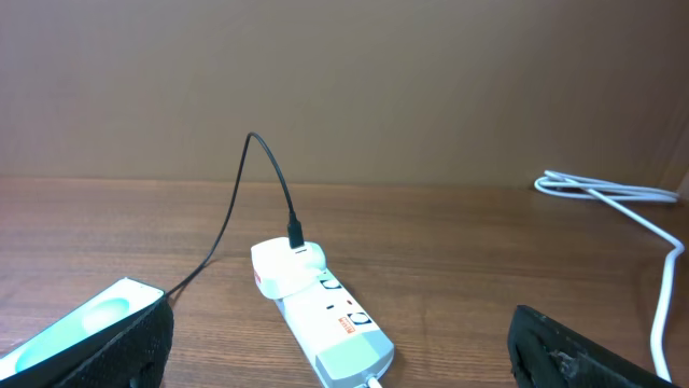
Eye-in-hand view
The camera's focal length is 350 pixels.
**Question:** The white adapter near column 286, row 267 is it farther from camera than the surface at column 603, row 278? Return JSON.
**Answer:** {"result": false}

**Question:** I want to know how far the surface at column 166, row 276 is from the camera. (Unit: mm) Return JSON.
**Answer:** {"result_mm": 404}

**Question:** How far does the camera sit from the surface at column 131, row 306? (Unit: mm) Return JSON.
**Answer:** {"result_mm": 349}

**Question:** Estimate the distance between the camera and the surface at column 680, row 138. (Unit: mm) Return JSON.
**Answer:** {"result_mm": 571}

